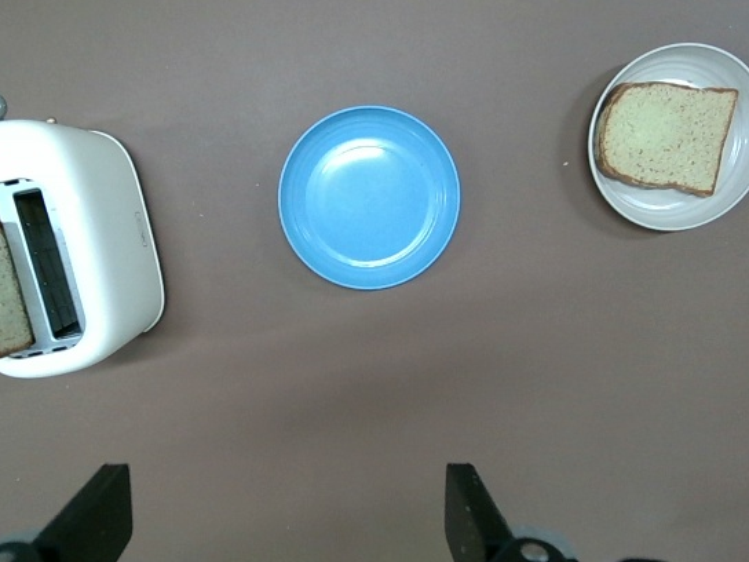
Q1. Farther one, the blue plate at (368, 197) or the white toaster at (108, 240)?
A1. Farther: the blue plate

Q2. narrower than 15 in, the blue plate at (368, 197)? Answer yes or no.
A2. Yes.

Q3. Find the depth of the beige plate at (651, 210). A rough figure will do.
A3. The depth is 60 cm.

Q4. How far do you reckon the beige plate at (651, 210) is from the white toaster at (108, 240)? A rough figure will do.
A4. It comes to 58 cm.

